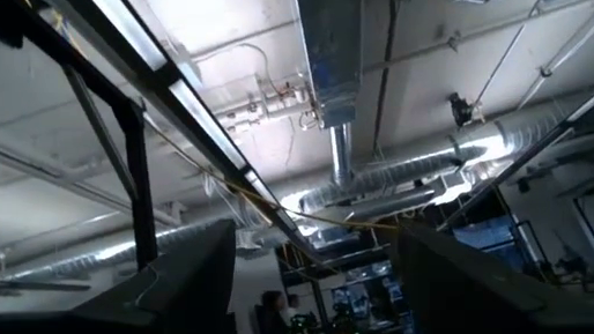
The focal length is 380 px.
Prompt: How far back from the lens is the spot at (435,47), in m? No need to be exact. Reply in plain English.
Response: About 3.2 metres.

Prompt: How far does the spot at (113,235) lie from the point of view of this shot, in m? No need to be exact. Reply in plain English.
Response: 4.6 metres.

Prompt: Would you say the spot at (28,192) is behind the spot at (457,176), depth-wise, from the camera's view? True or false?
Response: False

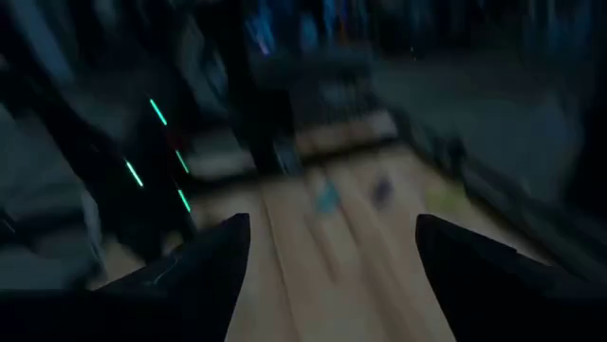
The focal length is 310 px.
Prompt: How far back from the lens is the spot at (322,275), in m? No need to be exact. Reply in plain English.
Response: About 0.5 metres.

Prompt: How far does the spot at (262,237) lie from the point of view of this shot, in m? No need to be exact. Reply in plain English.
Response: 0.6 metres.

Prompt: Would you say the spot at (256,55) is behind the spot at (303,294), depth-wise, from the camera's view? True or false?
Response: True

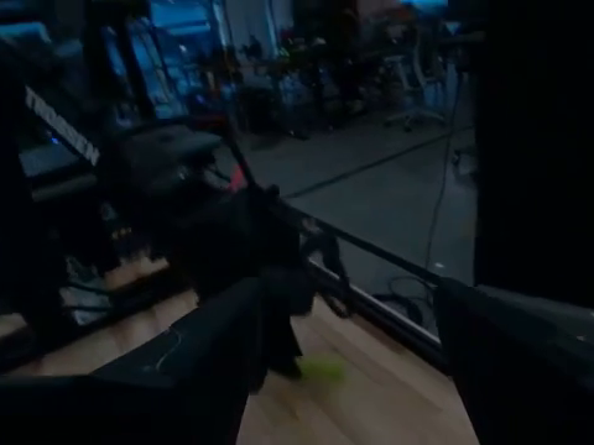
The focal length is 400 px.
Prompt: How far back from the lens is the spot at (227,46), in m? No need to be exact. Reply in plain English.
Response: About 5.1 metres.

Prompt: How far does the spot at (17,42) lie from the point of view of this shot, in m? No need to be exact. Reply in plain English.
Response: 0.4 metres.

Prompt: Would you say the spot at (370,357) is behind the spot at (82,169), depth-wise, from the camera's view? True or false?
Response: False

